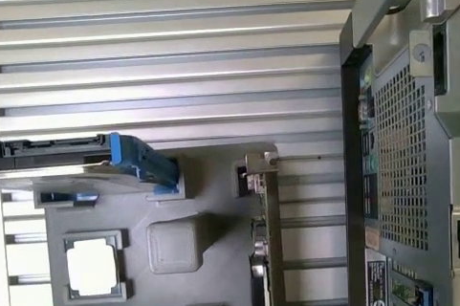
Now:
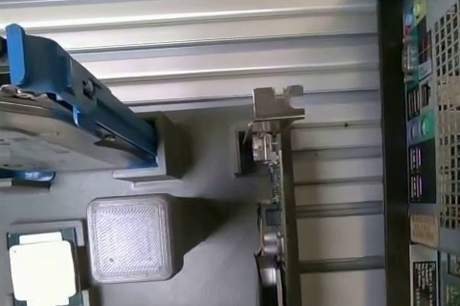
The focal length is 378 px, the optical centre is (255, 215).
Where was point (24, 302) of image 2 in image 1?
[77, 291]
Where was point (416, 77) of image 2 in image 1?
[367, 126]
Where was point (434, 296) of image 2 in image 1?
[384, 287]
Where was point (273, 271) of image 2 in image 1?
[261, 267]
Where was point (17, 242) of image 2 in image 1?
[72, 246]
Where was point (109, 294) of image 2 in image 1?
[140, 285]
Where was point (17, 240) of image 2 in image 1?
[72, 245]
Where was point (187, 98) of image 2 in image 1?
[199, 137]
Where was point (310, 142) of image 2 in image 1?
[292, 171]
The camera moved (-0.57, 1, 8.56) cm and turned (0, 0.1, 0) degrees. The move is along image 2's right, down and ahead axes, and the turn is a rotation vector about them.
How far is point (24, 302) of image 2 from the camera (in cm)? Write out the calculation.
In image 1: (77, 291)
Lens distortion: small
Corrected for the turn = (77, 291) rotated by (0, -0.1, 0) degrees = (76, 291)
Parallax in x = 76 - 24 = 52 px
Pixels from centre = 76 - 255 = -179 px
Depth = (focal length × move right - pixels from centre × move ahead) / parallax = (378 × (-0.57) - (-179) × 8.56) / 52 = (-215.46 - (-1532.24)) / 52 = 1316.78 / 52 = 25.3 cm
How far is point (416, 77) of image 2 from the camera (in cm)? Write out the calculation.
In image 1: (367, 126)
Lens distortion: small
Corrected for the turn = (367, 126) rotated by (0, -0.1, 0) degrees = (366, 126)
Parallax in x = 366 - 416 = -50 px
Pixels from centre = 366 - 255 = 111 px
Depth = (focal length × move right - pixels from centre × move ahead) / parallax = (378 × (-0.57) - 111 × 8.56) / (-50) = (-215.46 - 950.16) / (-50) = -1165.62 / (-50) = 23.3 cm
